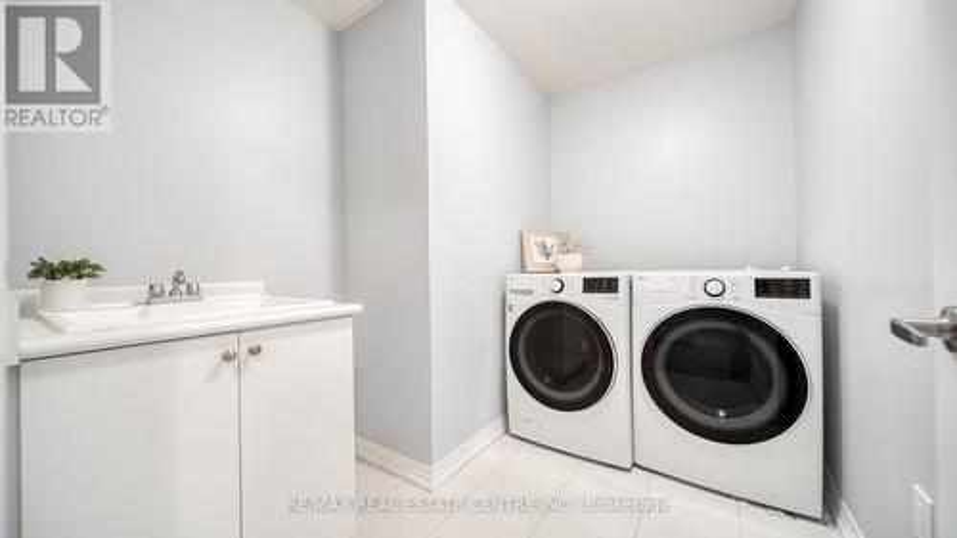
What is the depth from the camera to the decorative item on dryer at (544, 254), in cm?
216.5
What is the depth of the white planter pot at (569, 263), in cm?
201.1
